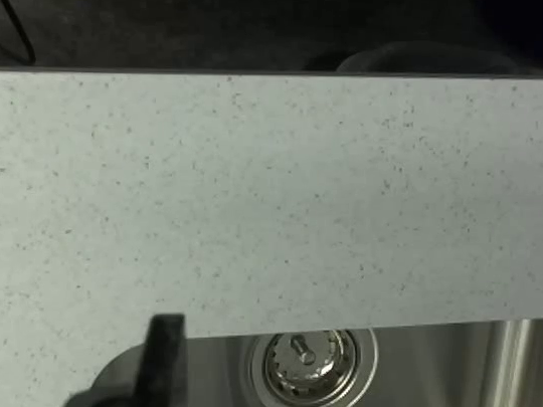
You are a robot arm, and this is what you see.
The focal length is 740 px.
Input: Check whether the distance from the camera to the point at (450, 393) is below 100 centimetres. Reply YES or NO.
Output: YES.
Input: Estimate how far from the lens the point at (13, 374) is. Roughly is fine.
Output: About 41 centimetres.
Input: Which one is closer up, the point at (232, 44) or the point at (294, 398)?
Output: The point at (294, 398).
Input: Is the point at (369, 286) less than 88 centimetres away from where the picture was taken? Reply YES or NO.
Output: YES.
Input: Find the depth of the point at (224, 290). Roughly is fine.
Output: About 43 centimetres.
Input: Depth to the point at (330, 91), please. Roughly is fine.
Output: About 41 centimetres.
